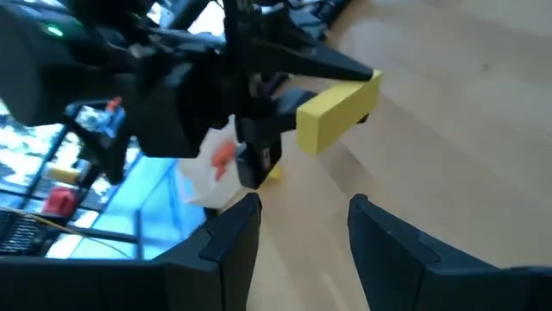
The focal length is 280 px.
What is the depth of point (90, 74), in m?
0.184
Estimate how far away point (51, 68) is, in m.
0.164
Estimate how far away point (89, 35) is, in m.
0.181
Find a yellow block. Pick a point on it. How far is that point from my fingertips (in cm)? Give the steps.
Where the fingertips would meet: at (304, 207), depth ≈ 11.0 cm
Yellow block: at (336, 109), depth ≈ 15.4 cm
Ahead = object depth - fingertip depth = 15.4 - 11.0 = 4.4 cm
Right of the fingertips ≈ 2.2 cm
Down from the fingertips ≈ -4.6 cm
Distance = sqrt(ahead^2 + right^2 + down^2) = sqrt(4.4^2 + 2.2^2 + (-4.6)^2) = 6.7 cm
